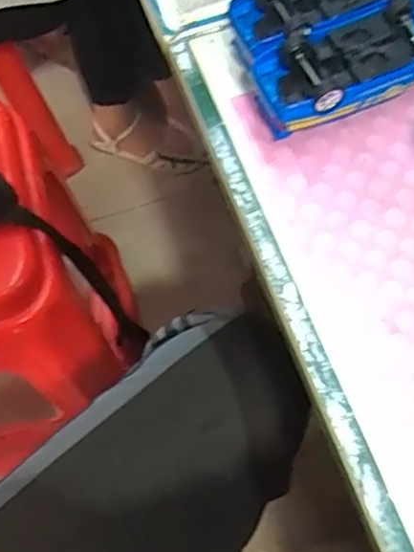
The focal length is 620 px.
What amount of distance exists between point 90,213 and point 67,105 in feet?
0.929

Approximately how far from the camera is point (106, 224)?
1310mm

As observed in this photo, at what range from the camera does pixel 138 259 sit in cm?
126.8

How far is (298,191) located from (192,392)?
172 mm

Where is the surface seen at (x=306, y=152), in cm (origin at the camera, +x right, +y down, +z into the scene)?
(6.6, -8.2, 42.4)

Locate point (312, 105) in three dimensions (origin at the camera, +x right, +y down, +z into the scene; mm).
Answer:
(65, -105, 397)

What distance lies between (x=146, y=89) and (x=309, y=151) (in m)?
0.848

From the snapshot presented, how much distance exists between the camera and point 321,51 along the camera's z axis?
417mm

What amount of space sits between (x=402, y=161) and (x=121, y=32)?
2.857 feet

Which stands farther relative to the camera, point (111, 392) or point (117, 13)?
point (117, 13)

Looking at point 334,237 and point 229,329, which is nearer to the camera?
point 334,237

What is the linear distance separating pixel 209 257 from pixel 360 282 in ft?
2.789

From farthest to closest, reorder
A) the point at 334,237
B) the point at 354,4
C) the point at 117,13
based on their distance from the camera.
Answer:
the point at 117,13
the point at 354,4
the point at 334,237

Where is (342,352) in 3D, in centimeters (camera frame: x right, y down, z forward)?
(7.7, 4.3, 35.0)

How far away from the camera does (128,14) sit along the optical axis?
1.130m

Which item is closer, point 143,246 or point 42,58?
point 143,246

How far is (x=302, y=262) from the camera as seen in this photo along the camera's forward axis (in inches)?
15.03

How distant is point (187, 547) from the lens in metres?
0.435

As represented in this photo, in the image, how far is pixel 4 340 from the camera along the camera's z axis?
657mm

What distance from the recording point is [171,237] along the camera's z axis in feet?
4.092

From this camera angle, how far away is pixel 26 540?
0.403 metres

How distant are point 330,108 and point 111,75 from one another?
35.59 inches

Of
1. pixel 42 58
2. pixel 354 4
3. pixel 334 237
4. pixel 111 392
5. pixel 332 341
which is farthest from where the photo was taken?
pixel 42 58
